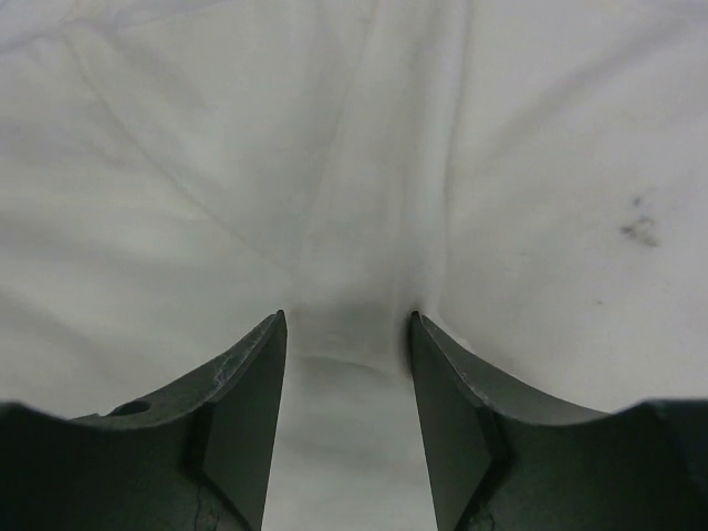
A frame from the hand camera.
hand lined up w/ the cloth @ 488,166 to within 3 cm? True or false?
False
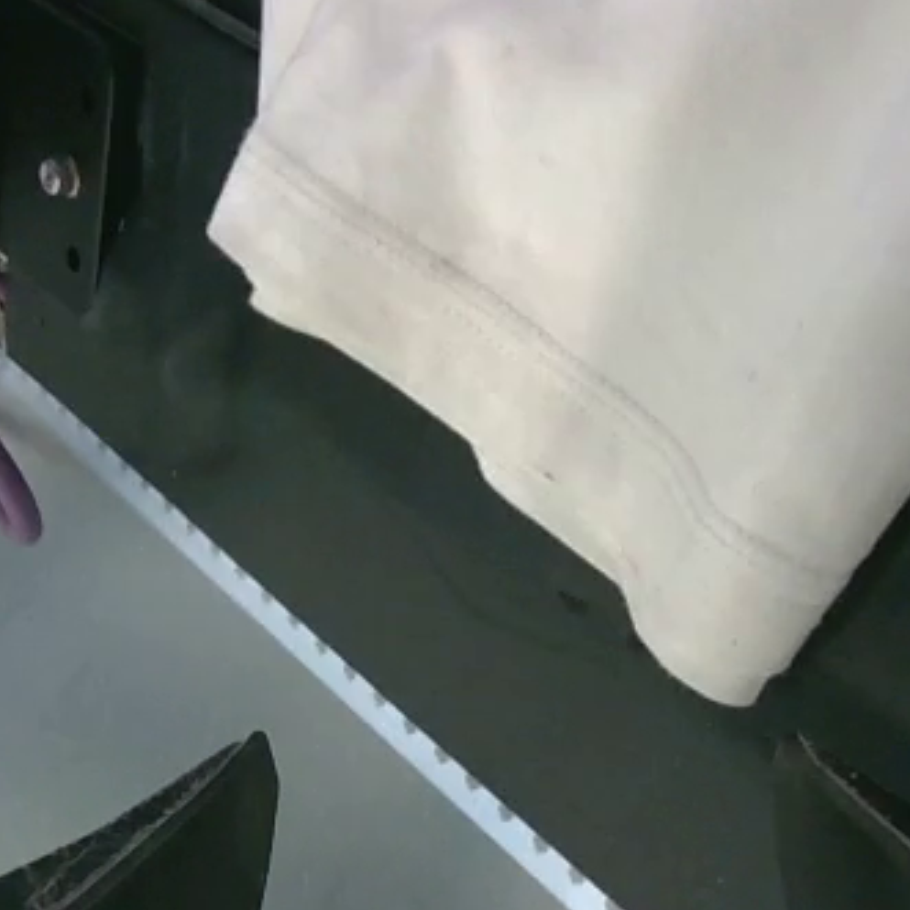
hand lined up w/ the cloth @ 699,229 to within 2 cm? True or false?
False
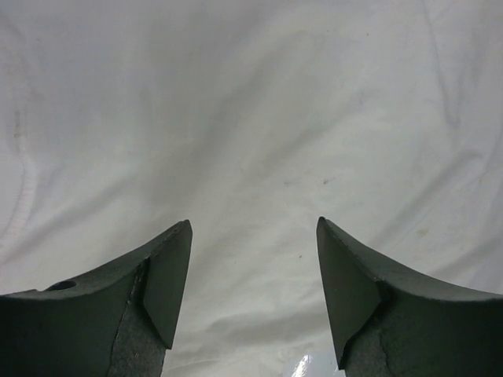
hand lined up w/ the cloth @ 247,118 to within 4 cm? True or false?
True
